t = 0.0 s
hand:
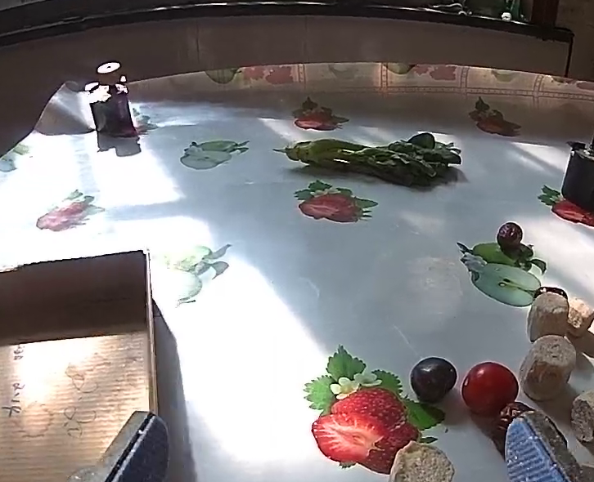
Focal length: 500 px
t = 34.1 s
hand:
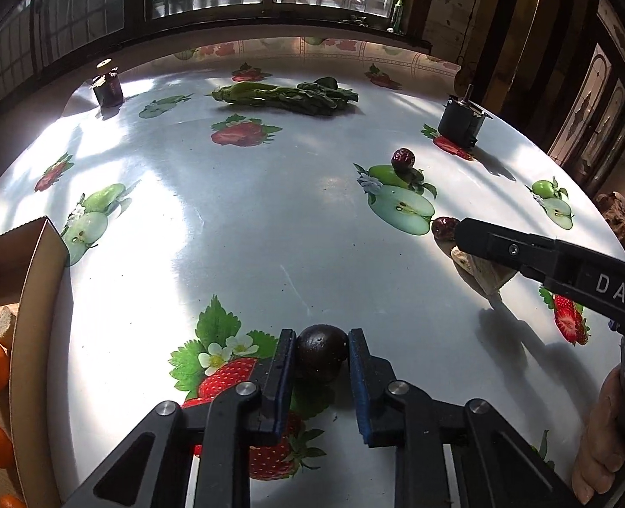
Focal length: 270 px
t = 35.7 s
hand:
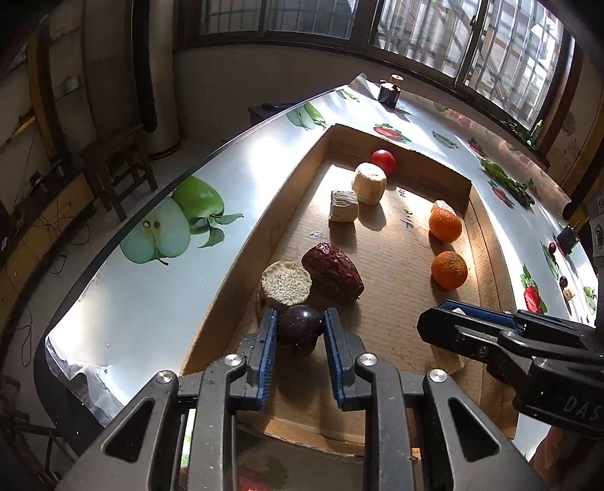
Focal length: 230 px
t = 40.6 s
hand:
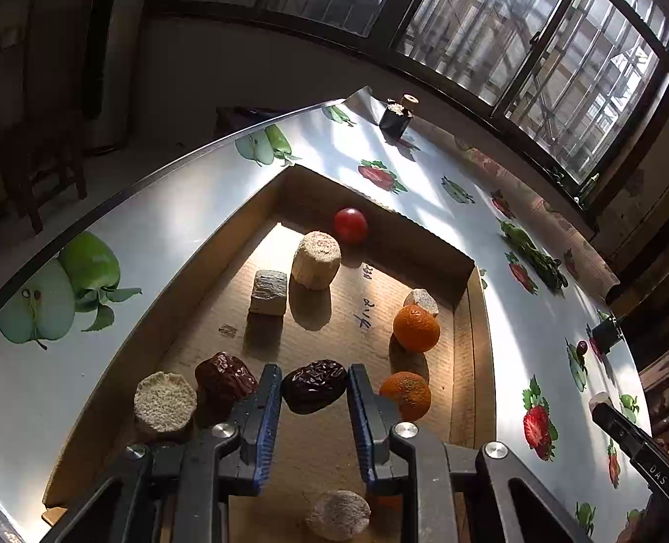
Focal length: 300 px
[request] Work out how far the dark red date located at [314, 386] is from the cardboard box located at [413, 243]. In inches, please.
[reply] 8.0 inches
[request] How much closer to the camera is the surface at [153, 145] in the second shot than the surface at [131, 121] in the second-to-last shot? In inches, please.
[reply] 35.1 inches
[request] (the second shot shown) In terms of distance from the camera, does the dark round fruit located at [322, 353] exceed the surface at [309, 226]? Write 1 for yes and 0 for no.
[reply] 0
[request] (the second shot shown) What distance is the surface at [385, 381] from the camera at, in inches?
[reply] 3.1 inches
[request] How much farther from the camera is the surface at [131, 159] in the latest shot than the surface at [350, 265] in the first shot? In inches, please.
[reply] 37.7 inches
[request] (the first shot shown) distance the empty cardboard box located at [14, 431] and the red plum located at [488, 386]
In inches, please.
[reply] 10.7 inches
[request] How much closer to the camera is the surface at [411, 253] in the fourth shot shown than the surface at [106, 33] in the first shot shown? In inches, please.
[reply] 37.6 inches
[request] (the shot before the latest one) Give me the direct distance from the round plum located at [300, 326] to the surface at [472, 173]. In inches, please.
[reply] 18.0 inches
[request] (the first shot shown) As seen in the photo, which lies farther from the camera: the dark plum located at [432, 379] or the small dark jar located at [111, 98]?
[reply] the small dark jar
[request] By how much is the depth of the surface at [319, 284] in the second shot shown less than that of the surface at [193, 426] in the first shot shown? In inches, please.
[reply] 4.3 inches
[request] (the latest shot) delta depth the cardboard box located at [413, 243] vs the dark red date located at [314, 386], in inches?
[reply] 6.8 inches
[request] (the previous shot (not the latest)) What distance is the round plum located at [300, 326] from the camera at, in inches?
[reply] 4.2 inches
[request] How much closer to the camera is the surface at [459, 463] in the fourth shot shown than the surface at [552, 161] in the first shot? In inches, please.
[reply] 21.3 inches
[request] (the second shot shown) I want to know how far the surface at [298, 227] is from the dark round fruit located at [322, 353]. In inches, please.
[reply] 3.6 inches
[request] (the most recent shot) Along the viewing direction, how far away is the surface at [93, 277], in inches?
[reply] 5.5 inches
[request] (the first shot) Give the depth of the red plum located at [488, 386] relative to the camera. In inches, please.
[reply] 9.9 inches
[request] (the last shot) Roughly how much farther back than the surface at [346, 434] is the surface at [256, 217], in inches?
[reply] 3.0 inches
